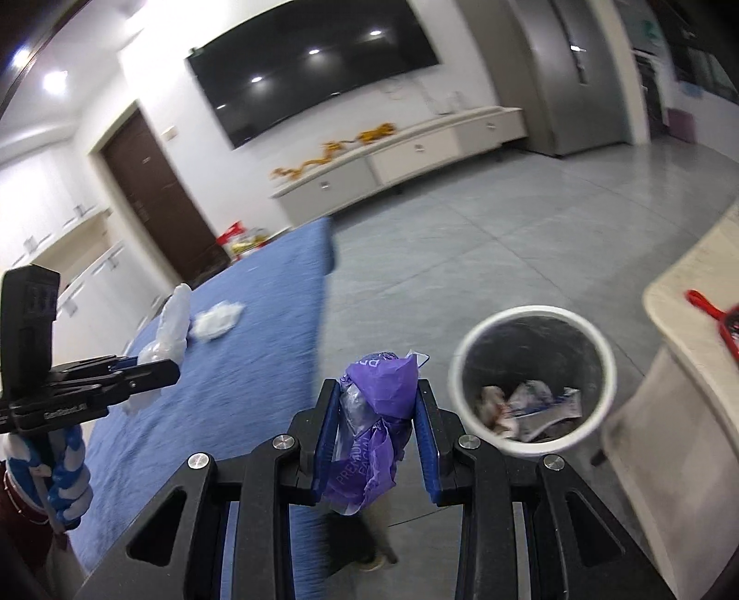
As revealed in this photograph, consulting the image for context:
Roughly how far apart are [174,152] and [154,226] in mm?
1173

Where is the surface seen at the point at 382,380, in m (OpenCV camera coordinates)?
(0.002, 0.024, 0.102)

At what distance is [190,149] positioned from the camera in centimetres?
144.3

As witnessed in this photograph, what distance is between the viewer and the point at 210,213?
1772 mm

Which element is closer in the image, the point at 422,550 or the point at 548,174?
the point at 422,550

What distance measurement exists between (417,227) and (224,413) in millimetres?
1303

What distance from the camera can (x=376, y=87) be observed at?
1476 millimetres

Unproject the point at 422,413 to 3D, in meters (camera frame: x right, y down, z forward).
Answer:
(0.016, 0.034, 0.093)

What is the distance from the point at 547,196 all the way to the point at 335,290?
1.12 metres

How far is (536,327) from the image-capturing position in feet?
1.37

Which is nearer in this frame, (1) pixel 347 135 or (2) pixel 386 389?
(2) pixel 386 389

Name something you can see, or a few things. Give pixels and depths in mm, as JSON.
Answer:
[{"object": "purple wrapper", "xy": [373, 414], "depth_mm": 99}, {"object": "bin", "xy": [600, 361], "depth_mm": 306}]

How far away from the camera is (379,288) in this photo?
109.2 cm

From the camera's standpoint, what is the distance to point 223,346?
0.29 m

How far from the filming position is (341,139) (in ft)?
5.47

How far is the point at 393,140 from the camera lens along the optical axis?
1493 mm

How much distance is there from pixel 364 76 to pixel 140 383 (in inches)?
79.85

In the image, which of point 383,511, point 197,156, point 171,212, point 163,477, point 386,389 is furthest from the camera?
point 171,212
